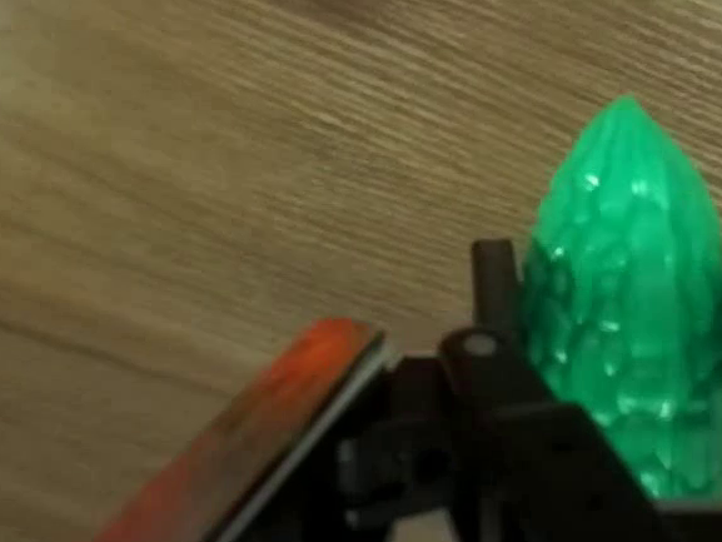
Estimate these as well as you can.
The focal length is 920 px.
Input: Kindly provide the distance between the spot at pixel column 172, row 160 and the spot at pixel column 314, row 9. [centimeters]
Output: 7.6cm
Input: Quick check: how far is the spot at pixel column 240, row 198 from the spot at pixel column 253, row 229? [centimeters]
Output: 1.2cm
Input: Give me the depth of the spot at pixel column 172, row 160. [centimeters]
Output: 33.6cm
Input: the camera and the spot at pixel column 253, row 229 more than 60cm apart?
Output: Nope
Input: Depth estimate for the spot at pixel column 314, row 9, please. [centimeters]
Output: 30.9cm
